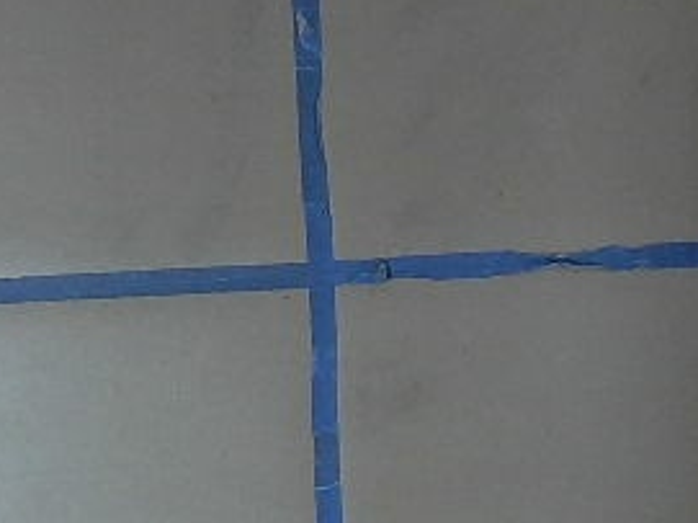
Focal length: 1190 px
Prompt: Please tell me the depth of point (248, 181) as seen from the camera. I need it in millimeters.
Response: 455 millimeters.

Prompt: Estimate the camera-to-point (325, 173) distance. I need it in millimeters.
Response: 456 millimeters.

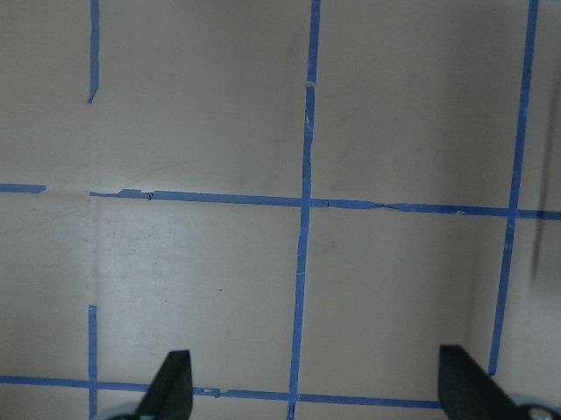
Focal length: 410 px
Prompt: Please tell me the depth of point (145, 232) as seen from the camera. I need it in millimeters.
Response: 473 millimeters.

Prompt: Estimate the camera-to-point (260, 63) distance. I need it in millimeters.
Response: 450 millimeters.

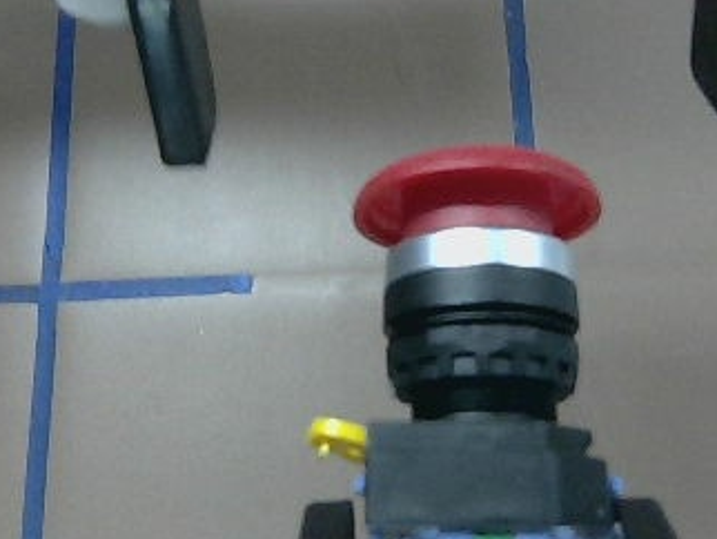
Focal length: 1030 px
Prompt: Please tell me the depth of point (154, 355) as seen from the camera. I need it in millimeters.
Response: 509 millimeters.

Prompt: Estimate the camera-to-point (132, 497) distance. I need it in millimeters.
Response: 494 millimeters.

